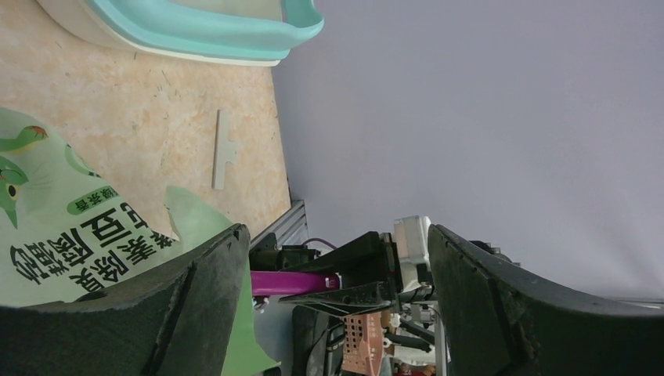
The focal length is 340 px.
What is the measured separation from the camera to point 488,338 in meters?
0.089

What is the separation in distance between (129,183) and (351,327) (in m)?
0.798

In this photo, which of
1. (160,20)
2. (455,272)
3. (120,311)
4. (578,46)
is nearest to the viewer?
(120,311)

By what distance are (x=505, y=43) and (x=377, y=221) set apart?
537mm

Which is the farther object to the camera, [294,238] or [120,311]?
[294,238]

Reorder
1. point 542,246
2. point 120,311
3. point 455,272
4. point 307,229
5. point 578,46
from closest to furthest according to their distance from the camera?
point 120,311
point 455,272
point 578,46
point 542,246
point 307,229

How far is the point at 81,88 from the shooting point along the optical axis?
1.262 ft

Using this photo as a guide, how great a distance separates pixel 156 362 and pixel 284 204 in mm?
825

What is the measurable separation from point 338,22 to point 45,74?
649 millimetres

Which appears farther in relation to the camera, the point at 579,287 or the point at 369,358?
the point at 369,358

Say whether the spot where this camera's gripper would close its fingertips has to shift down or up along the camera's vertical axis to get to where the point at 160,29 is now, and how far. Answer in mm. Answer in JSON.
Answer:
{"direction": "up", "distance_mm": 187}

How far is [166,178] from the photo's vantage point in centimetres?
50.3

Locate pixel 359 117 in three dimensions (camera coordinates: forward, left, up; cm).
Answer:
(89.0, -5.9, 18.4)

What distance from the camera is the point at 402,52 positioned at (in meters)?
0.819

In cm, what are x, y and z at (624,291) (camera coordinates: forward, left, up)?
(84.3, -72.4, -26.2)

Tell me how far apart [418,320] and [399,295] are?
0.986 meters

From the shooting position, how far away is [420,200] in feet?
2.989

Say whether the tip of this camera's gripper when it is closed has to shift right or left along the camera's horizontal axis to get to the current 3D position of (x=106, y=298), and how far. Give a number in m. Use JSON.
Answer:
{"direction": "left", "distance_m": 0.048}

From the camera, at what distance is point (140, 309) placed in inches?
2.66

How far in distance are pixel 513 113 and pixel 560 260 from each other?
0.402 metres

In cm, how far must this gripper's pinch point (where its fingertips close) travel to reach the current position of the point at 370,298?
19.6

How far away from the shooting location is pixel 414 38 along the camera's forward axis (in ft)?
2.637

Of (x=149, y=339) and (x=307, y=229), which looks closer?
(x=149, y=339)

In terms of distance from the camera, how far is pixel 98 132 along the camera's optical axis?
15.84 inches

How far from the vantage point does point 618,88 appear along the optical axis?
2.383 ft

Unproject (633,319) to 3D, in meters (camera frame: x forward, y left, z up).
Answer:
(0.045, -0.040, -0.018)

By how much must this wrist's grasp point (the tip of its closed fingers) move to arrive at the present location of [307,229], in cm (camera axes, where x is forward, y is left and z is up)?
(88.2, 9.2, -10.6)
